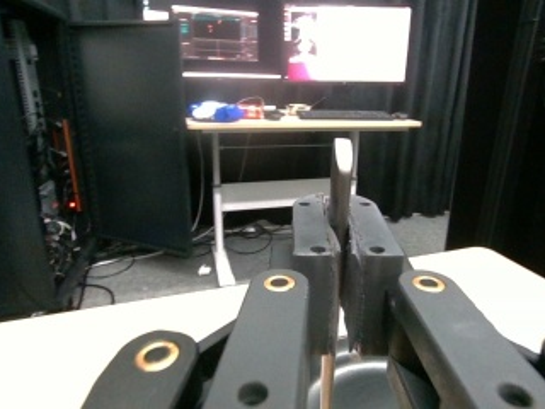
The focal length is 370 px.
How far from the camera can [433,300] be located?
6.5cm

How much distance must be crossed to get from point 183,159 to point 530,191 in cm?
135.3

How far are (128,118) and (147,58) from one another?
0.875ft

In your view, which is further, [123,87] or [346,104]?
[346,104]

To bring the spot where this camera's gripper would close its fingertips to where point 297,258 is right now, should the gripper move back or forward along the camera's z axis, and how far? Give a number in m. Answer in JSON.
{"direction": "back", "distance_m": 0.032}

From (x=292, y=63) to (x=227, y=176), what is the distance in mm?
645

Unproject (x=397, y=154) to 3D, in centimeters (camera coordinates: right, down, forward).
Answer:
(77.9, -31.1, 225.5)

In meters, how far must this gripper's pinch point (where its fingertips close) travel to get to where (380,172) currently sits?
2.26

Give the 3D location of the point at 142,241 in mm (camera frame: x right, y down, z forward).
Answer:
(-607, 172, 1771)

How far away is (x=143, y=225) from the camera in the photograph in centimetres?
174.0

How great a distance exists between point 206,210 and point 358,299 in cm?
193.9

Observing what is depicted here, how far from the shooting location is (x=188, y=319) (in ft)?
1.51

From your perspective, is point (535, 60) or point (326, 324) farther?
point (535, 60)

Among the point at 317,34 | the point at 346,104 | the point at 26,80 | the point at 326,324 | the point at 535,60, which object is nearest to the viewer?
the point at 326,324

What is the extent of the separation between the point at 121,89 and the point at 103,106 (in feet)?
0.46

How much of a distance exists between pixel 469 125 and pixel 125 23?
53.16 inches

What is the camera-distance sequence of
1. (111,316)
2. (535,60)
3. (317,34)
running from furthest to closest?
(317,34), (535,60), (111,316)

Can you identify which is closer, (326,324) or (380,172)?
(326,324)

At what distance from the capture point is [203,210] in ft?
6.53

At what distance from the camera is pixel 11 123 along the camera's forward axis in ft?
3.82

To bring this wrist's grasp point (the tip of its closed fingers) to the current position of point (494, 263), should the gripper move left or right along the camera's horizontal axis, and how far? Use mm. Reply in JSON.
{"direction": "right", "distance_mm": 352}

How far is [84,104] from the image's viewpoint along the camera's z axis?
1.67m

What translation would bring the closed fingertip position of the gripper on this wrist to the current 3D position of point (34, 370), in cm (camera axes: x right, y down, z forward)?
(-25.8, 16.1, 27.6)

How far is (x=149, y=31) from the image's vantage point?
142.5 centimetres

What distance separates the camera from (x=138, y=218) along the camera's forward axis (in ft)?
5.71

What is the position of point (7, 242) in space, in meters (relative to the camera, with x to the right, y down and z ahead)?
(-0.865, 0.126, 1.259)

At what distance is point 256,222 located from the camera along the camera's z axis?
2.23 meters
